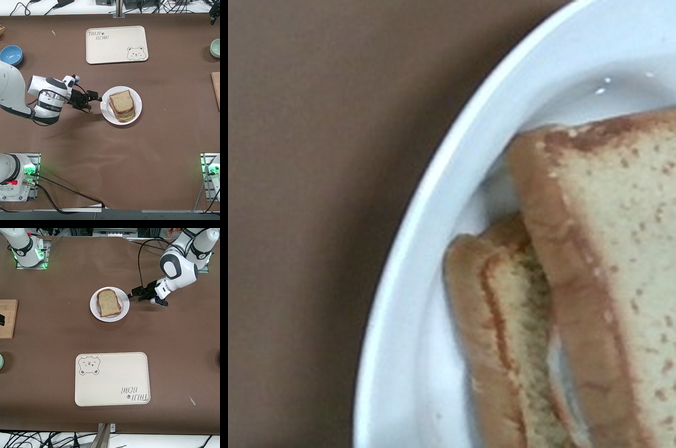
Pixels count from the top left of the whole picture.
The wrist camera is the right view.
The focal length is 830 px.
nearest to cam (the point at (500, 4)|the point at (284, 99)) = the point at (284, 99)
the point at (356, 175) distance from lens = 21.4 cm
camera depth of the point at (499, 141) = 21.7 cm
sensor-to-point at (518, 173) distance = 21.2 cm
range to the point at (562, 338) = 21.8 cm
camera range to the point at (594, 249) = 20.8 cm
